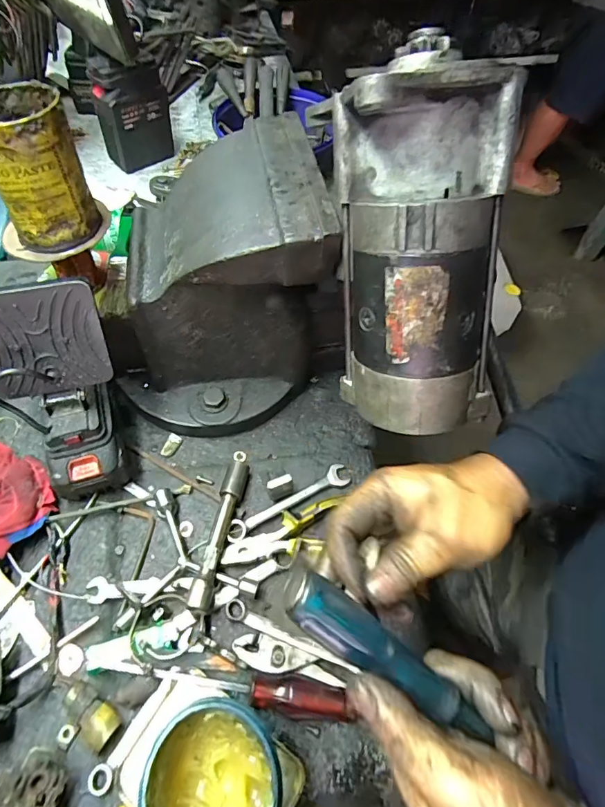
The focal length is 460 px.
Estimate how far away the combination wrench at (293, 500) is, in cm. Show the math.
Opposite edges: (232, 529), (347, 472)
Actual span across the view ≈ 13.7 cm
Span in pixels = √((347 − 232)² + (529 − 472)²) = 128 px
Distance = focal length × actual span ÷ span in pixels = 460 × 13.7 ÷ 128 = 49.2 cm
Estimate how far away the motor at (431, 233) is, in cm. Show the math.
Opposite edges: (426, 29), (395, 434)
Actual span across the view ≈ 25.1 cm
Span in pixels = √((426 − 395)² + (434 − 29)²) = 406 px
Distance = focal length × actual span ÷ span in pixels = 460 × 25.1 ÷ 406 = 28.4 cm
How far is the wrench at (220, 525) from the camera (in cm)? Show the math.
Opposite edges: (243, 451), (194, 617)
Actual span across the view ≈ 17.4 cm
Span in pixels = √((243 − 194)² + (617 − 451)²) = 173 px
Distance = focal length × actual span ÷ span in pixels = 460 × 17.4 ÷ 173 = 46.3 cm
